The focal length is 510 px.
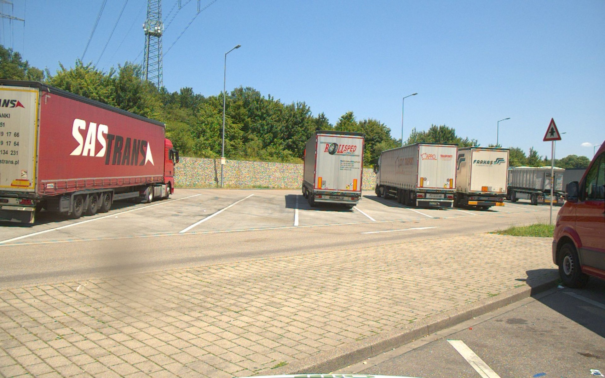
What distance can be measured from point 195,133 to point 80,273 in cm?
4487

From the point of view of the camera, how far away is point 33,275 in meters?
7.80

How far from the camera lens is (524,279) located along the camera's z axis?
316 inches

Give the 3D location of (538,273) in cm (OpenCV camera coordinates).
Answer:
(395, 143, 868)

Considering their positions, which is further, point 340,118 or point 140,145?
point 340,118

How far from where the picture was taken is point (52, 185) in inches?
612

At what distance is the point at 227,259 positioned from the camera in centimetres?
986

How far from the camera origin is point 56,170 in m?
15.8

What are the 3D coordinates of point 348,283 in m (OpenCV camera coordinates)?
(0.57, 1.33, 7.23)

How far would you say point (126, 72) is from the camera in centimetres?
4623

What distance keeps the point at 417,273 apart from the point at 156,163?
20872 mm

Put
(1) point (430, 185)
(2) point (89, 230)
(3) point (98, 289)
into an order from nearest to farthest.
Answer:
(3) point (98, 289) → (2) point (89, 230) → (1) point (430, 185)

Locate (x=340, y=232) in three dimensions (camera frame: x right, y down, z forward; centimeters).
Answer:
(104, 141, 1609)

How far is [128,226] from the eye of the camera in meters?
16.2

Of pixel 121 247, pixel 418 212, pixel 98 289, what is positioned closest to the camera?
pixel 98 289

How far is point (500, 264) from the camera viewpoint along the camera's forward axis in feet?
30.9

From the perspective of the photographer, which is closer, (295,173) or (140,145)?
(140,145)

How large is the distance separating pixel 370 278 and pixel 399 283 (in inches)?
19.0

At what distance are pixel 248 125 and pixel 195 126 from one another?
19.7 ft

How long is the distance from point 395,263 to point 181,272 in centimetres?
377

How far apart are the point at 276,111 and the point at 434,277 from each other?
2120 inches

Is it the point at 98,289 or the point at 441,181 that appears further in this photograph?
the point at 441,181

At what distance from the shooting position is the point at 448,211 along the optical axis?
30759 millimetres
